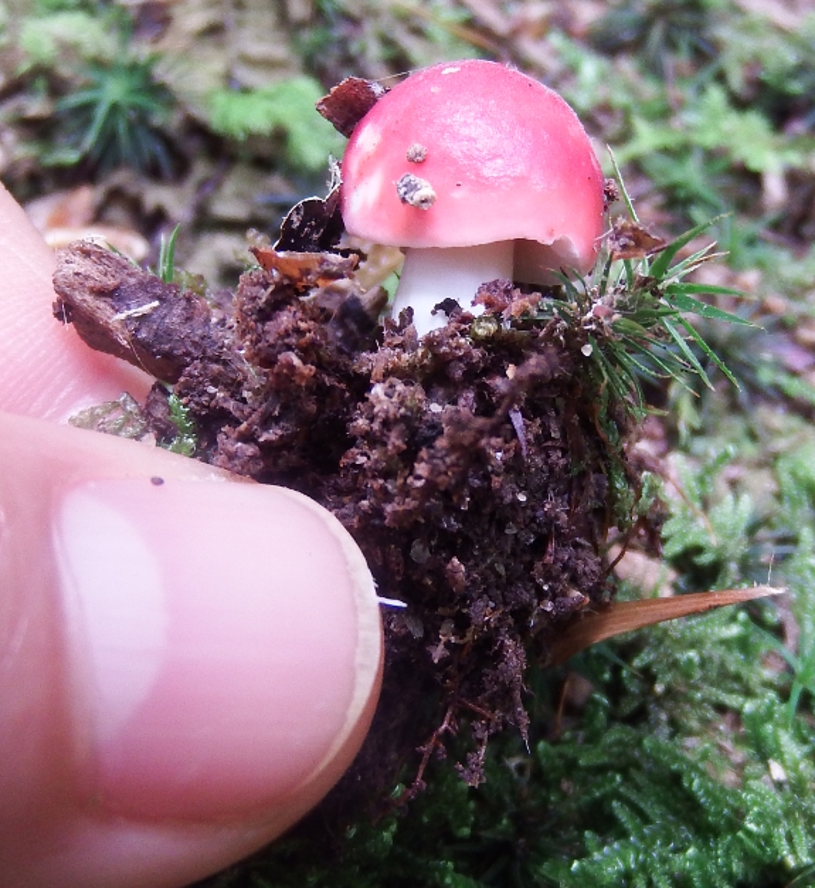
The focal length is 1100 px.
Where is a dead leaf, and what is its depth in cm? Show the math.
Pixel: (647, 617)
Edges: (550, 648), (783, 589)
Span in the image = √((783 − 550)² + (648 − 589)²) = 240 px
True span ≈ 1.4 cm
Depth = focal length × true span ÷ span in the image = 1100 × 1.4 ÷ 240 = 6.4 cm
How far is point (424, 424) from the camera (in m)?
0.055
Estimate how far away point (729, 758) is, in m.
0.070
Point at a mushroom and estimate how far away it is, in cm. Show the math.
Pixel: (474, 185)
Edges: (343, 170), (601, 196)
Span in the image = √((601 − 343)² + (196 − 170)²) = 259 px
True span ≈ 1.3 cm
Depth = focal length × true span ÷ span in the image = 1100 × 1.3 ÷ 259 = 5.5 cm
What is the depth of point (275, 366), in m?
0.055
